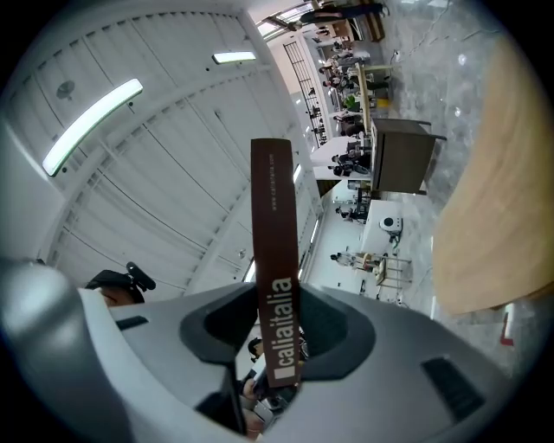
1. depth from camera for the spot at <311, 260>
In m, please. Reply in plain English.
The spot at <311, 260> lies at roughly 4.31 meters from the camera.
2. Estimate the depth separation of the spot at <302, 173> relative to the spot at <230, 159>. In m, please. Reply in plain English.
The range offset of the spot at <302, 173> beyond the spot at <230, 159> is 1.99 meters.
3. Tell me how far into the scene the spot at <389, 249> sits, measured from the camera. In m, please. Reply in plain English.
The picture puts the spot at <389, 249> at a depth of 1.98 meters.
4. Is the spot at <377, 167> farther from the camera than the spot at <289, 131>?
no
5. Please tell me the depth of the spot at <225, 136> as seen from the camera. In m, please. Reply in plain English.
By my estimate, the spot at <225, 136> is 1.63 meters from the camera.
